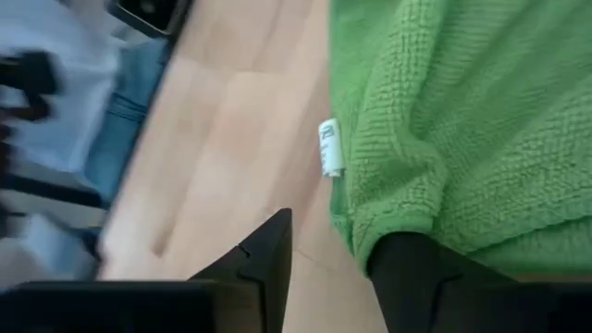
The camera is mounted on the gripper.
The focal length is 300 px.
1. Pixel column 498, row 149 — depth?
88 millimeters.
2. Depth reading at pixel column 473, row 205?
85 millimeters.
3. camera to pixel column 152, row 34 distance pls
235 millimeters.
4. Give me the depth of pixel column 158, row 26.
233 millimeters.
5. How far back from the lens is pixel column 436, row 238?
88 millimeters.
6. At what distance from the camera does pixel column 264, row 115 appear?
163 millimeters.
